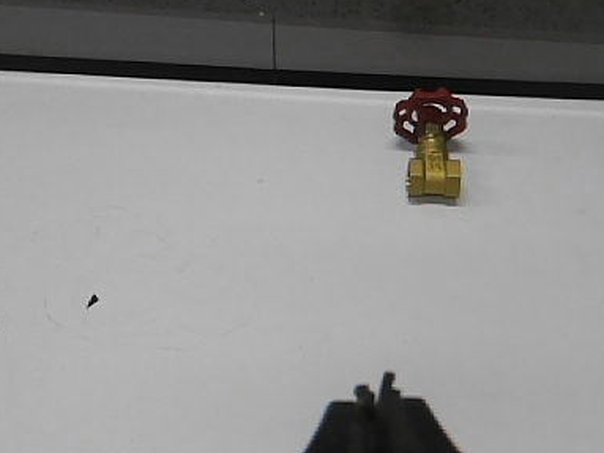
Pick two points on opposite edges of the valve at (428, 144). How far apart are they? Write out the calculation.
Physical size ≈ 7.6 cm
Edge pixels: (426, 198), (431, 90)
Size in pixels = √((431 − 426)² + (198 − 90)²) = 108 px
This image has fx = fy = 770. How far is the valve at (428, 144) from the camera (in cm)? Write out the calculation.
Depth = focal length × physical size ÷ size in pixels = 770 × 7.6 ÷ 108 = 54.2 cm
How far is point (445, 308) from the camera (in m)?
0.444
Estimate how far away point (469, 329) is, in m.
0.434
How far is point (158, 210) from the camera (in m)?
0.489
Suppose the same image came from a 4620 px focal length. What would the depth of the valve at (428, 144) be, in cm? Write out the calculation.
Depth = focal length × physical size ÷ size in pixels = 4620 × 7.6 ÷ 108 = 325.1 cm
